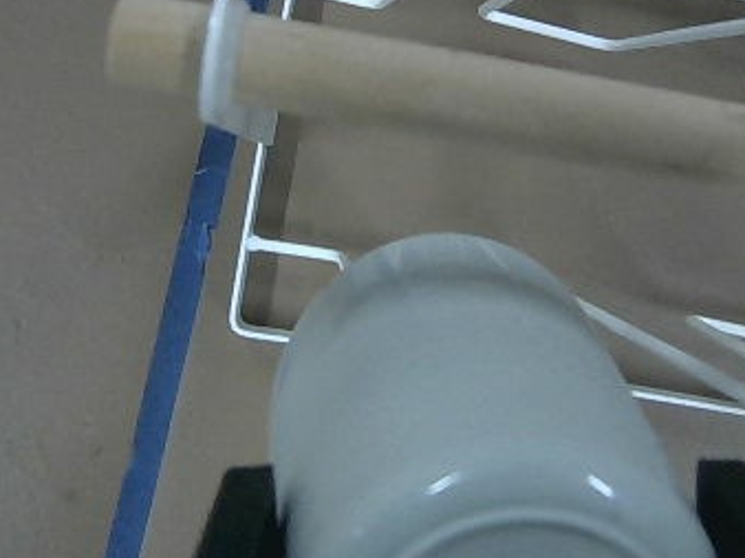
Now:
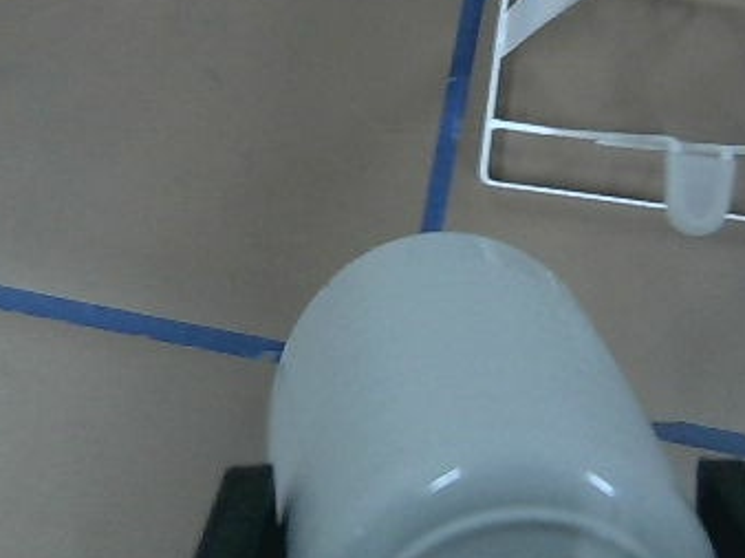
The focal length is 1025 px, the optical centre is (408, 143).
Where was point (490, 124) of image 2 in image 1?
[246, 244]
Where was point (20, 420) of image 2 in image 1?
out of view
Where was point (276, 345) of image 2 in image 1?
out of view
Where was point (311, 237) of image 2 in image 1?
out of view
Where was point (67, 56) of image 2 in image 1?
out of view
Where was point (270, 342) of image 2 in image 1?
out of view
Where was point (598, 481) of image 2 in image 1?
moved
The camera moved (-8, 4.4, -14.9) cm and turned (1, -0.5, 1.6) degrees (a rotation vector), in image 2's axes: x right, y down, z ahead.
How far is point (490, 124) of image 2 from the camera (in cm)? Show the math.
Same point in image 1: (246, 244)
Lens distortion: small
With the camera's turn undone = (246, 244) rotated by (-1, 0.5, -1.6) degrees = (258, 266)
Shift in x = 258 - 490 = -232 px
Pixels from centre = 258 - 408 = -150 px
Depth = (focal length * move right - pixels from centre * move ahead) / shift = (1025 * (-8) - (-150) * (-14.9)) / (-232) = (-8200 - 2235) / (-232) = -10435 / (-232) = 45.0 cm
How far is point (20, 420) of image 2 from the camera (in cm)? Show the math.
Same point in image 1: out of view, so can't triangulate
Depth by eye ~ 44.4 cm
